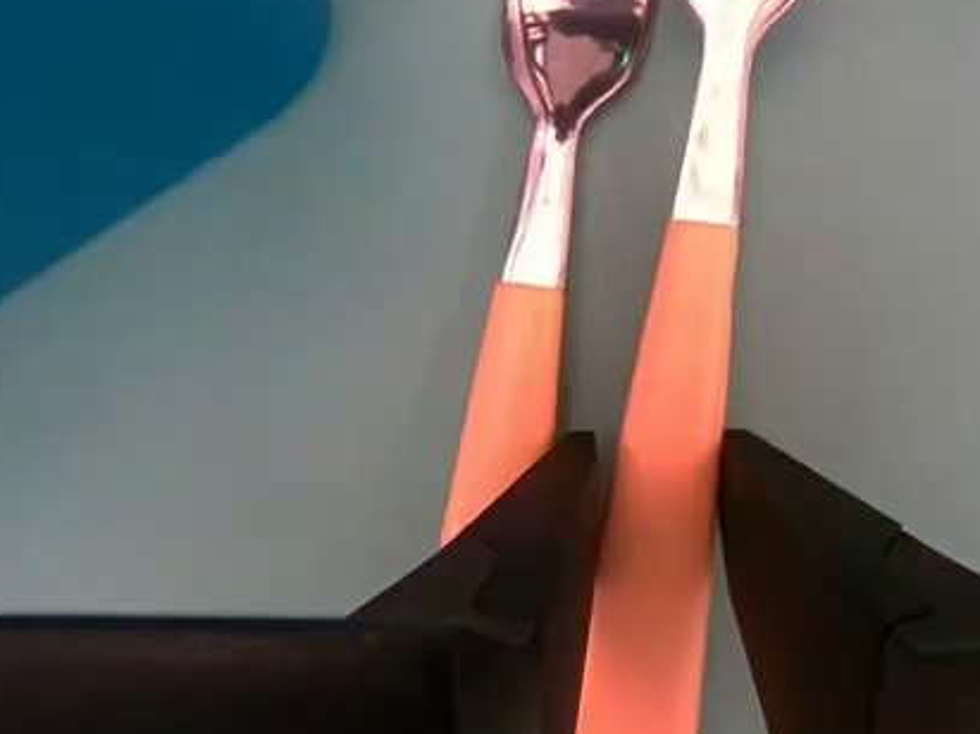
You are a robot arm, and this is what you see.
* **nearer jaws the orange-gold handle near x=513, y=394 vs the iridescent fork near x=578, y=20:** the orange-gold handle
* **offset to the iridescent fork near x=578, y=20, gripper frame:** 0.011 m to the left; 0.059 m up; 0.029 m forward
